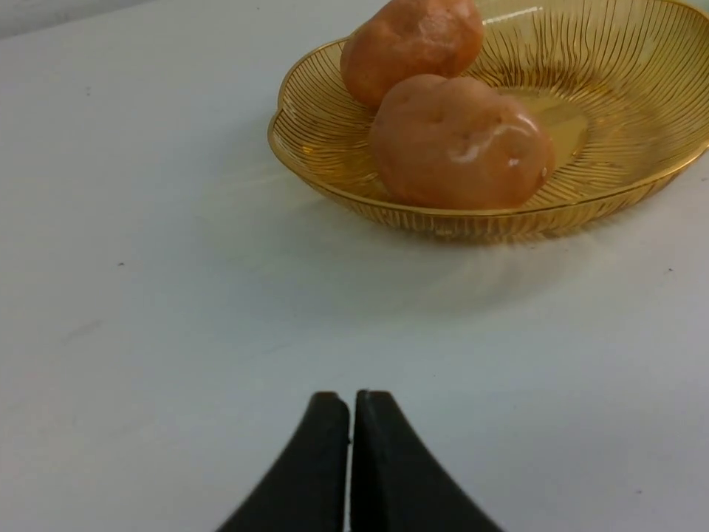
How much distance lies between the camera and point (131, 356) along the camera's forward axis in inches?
12.25

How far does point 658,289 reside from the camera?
0.990 feet

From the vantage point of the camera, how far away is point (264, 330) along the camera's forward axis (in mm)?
312

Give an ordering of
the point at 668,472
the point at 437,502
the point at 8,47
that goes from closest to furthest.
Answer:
the point at 437,502 → the point at 668,472 → the point at 8,47

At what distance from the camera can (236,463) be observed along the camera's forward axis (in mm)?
260

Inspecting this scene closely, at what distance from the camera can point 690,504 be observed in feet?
0.742

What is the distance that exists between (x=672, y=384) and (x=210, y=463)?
0.600 ft

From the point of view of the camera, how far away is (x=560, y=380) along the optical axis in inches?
10.63

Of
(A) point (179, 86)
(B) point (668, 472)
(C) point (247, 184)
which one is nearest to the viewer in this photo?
(B) point (668, 472)

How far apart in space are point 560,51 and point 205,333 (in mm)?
262

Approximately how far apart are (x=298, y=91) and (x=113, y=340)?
0.567ft

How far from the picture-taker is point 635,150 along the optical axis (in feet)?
1.140

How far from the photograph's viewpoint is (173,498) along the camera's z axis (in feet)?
0.826

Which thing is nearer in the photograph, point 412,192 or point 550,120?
point 412,192

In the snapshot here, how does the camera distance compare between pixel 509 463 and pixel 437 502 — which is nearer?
pixel 437 502

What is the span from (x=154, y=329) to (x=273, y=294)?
2.36 inches

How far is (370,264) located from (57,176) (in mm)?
244

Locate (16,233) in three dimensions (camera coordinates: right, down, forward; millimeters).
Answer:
(-205, -20, 402)

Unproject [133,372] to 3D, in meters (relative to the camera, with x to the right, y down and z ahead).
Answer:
(-0.101, 0.049, 0.303)

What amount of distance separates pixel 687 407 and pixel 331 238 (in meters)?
0.185

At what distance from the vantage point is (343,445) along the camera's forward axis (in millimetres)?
96

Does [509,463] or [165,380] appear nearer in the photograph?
[509,463]

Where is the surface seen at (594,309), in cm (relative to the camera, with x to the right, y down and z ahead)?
(10.5, 1.9, 29.7)
